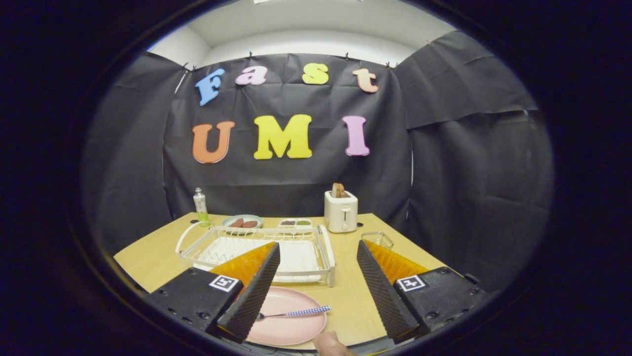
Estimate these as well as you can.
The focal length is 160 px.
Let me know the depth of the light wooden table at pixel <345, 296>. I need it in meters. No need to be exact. Estimated at 0.25 m.
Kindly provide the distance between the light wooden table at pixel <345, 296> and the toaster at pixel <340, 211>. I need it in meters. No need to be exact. Roughly 0.40 m.
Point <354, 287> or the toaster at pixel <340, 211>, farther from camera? The toaster at pixel <340, 211> is farther.
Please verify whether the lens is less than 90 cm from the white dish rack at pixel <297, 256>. yes
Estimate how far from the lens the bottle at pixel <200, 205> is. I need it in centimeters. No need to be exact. I'd estimate 57 cm.
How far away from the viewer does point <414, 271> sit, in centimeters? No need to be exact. Roughly 7 cm from the viewpoint.
